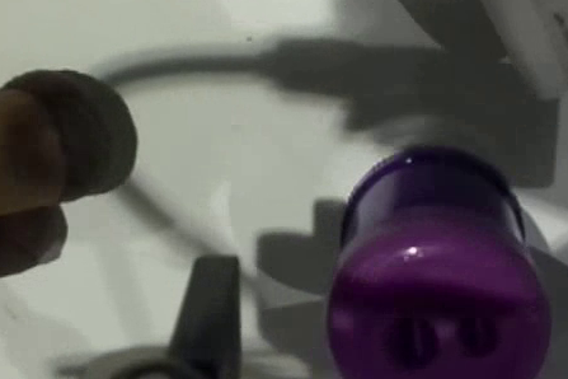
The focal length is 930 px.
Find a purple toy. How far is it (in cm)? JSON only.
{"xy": [440, 309], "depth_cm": 18.0}
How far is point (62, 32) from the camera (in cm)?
23.4
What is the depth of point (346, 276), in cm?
18.2
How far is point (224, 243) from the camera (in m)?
0.25
